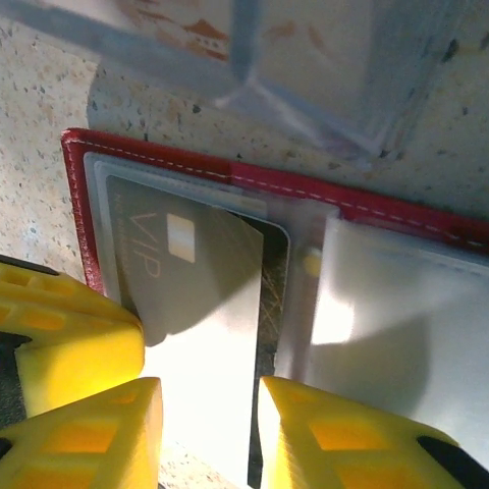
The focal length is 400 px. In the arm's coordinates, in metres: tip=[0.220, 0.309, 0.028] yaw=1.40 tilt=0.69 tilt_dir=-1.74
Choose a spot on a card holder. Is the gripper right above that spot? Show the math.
Card holder: pixel (183, 164)
Going straight down, the gripper lands at: (238, 370)
Offset right in the picture ≈ -0.018 m
Offset up in the picture ≈ 0.049 m
Picture right, in the arm's axes = (cos(yaw), sin(yaw)) = (cos(1.40), sin(1.40)) = (0.170, 0.985)
Picture up, in the arm's axes = (-sin(yaw), cos(yaw)) = (-0.985, 0.170)
Move = offset right × picture right + offset up × picture up = -0.018 × (0.170, 0.985) + 0.049 × (-0.985, 0.170) = (-0.051, -0.009) m
Goal = tip + move = (0.220, 0.309) + (-0.051, -0.009) = (0.169, 0.300) m
Distance to move = √((-0.051)² + (-0.009)²) = 0.052 m
Lined up (within 0.02 m)? 0.052 ≥ 0.02, so no
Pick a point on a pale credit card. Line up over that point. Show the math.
Pale credit card: pixel (183, 276)
Going straight down, the gripper lands at: (238, 370)
Offset right in the picture ≈ -0.017 m
Offset up in the picture ≈ 0.021 m
Picture right, in the arm's axes = (cos(yaw), sin(yaw)) = (cos(1.40), sin(1.40)) = (0.170, 0.985)
Picture up, in the arm's axes = (-sin(yaw), cos(yaw)) = (-0.985, 0.170)
Move = offset right × picture right + offset up × picture up = -0.017 × (0.170, 0.985) + 0.021 × (-0.985, 0.170) = (-0.024, -0.013) m
Goal = tip + move = (0.220, 0.309) + (-0.024, -0.013) = (0.196, 0.296) m
Distance to move = √((-0.024)² + (-0.013)²) = 0.027 m
Already lined up (within 0.02 m)? 0.027 ≥ 0.02, so no
